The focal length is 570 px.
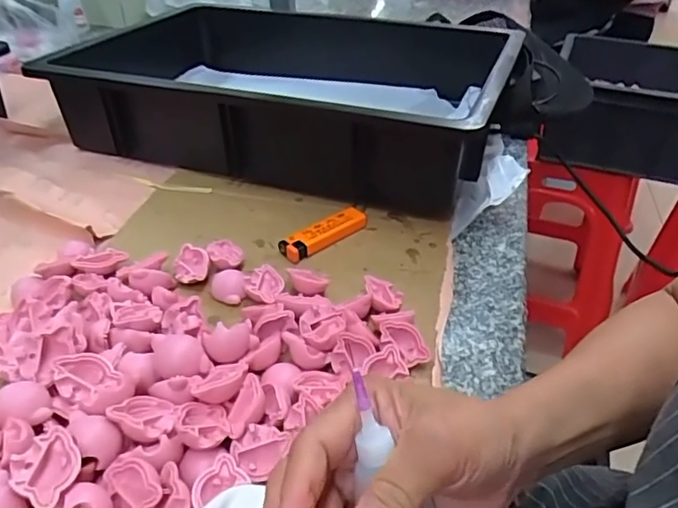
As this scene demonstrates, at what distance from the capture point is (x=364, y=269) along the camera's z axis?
455mm

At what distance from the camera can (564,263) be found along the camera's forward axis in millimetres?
1837

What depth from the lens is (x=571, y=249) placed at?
1.801 metres

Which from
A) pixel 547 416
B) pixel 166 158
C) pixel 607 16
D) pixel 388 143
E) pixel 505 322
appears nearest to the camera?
pixel 547 416

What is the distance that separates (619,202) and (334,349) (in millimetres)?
1135

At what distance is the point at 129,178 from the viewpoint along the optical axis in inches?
22.24

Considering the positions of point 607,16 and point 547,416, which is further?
point 607,16

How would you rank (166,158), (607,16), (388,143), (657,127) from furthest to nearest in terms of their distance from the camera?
(607,16) > (657,127) > (166,158) > (388,143)

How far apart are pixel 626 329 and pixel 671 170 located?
3.207 feet

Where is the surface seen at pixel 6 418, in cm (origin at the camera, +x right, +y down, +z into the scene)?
(-16.6, 8.2, 28.7)

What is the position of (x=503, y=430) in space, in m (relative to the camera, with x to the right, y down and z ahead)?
(0.074, 0.079, 0.251)

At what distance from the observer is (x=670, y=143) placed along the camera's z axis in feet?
3.809

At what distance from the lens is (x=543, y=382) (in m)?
0.307

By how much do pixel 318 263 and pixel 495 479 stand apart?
250mm

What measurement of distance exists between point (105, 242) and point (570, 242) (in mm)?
1593

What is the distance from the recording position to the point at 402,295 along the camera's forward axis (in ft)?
1.390

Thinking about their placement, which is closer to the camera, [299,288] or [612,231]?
[299,288]

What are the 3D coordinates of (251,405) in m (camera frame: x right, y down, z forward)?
(-0.049, 0.084, 0.315)

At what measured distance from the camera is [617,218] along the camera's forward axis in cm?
128.9

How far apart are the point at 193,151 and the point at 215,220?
0.113 metres

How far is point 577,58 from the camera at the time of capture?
56.39 inches

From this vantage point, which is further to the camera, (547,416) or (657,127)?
(657,127)

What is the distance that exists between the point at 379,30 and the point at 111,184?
0.390 meters
